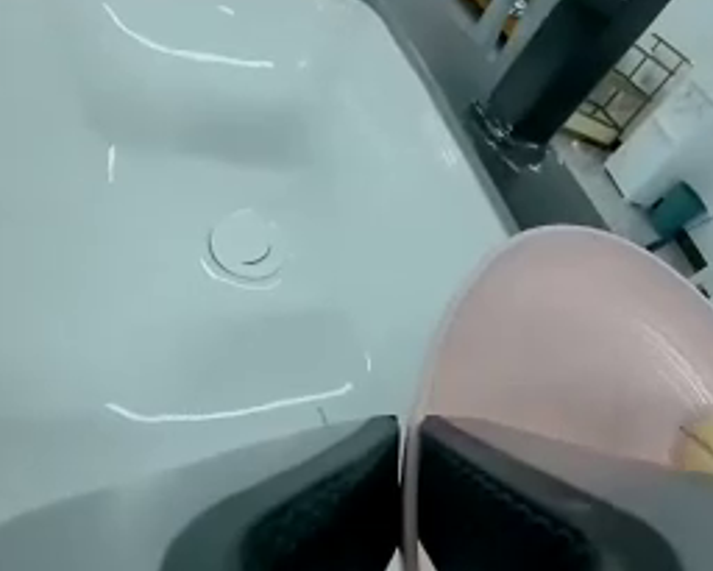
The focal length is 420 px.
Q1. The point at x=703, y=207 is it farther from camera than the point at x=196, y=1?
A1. yes

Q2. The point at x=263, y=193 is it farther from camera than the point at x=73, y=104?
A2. yes

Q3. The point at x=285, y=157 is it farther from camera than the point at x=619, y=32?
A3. yes

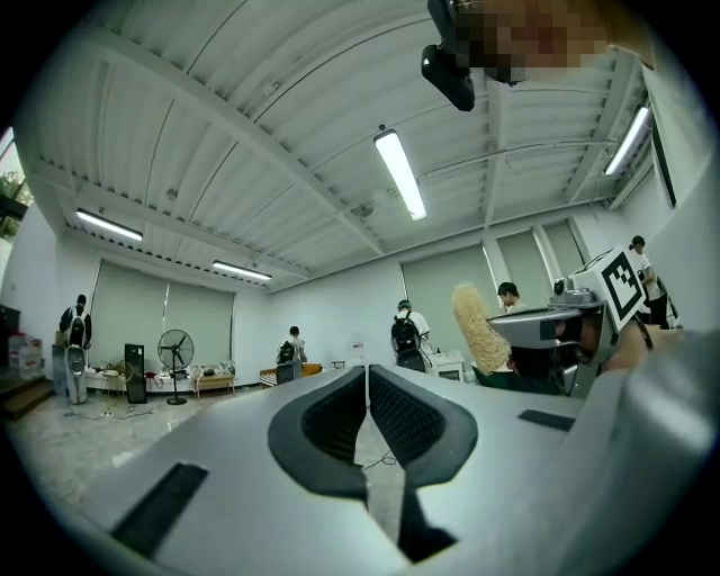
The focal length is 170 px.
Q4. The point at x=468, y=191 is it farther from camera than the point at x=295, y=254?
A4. no

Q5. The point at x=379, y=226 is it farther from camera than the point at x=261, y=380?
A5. no

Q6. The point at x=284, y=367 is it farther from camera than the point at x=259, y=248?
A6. no

